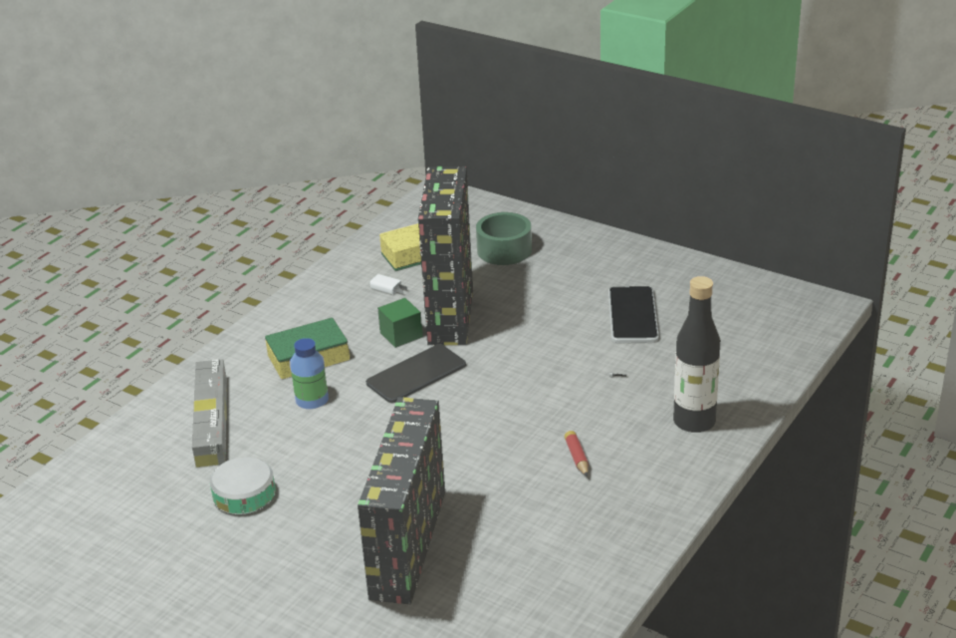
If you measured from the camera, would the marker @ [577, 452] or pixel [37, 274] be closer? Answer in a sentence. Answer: When the marker @ [577, 452] and pixel [37, 274] are compared by distance to the camera, the closer is the marker @ [577, 452].
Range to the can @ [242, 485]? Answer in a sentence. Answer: From the viewpoint of this photo, the can @ [242, 485] is 2.0 metres away.
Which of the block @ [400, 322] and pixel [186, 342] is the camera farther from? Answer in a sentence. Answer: Between pixel [186, 342] and the block @ [400, 322], the one that lies farther from the camera is pixel [186, 342].
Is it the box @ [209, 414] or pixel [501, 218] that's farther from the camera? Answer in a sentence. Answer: Comparing how far the box @ [209, 414] and pixel [501, 218] are from the camera, the farther is pixel [501, 218].
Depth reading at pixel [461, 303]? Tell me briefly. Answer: Pixel [461, 303] sits 2.2 metres from the camera.
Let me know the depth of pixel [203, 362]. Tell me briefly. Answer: Pixel [203, 362] appears at a camera distance of 2.2 metres.
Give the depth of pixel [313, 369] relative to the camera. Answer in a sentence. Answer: From the viewpoint of this photo, pixel [313, 369] is 2.1 metres away.
